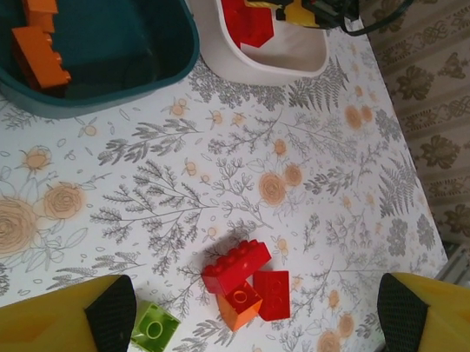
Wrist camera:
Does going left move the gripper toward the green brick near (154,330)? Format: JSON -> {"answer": true}
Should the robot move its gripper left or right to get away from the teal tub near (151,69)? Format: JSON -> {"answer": "right"}
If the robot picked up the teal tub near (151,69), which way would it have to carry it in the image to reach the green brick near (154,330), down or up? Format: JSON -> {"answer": "down"}
